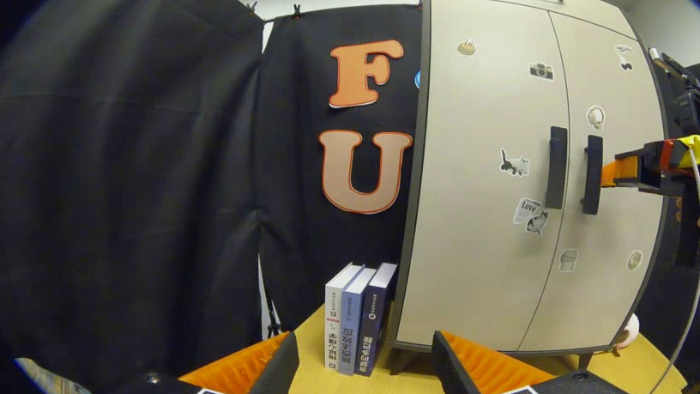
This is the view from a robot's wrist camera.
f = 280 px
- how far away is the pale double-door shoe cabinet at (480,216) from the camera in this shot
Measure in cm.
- 41.2 centimetres
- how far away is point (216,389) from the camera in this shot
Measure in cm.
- 7.6 centimetres
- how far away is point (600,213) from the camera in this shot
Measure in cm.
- 32.7 centimetres
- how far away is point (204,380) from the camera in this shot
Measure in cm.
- 8.0 centimetres
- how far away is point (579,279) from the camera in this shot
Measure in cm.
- 34.3 centimetres
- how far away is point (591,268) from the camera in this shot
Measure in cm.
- 33.3 centimetres
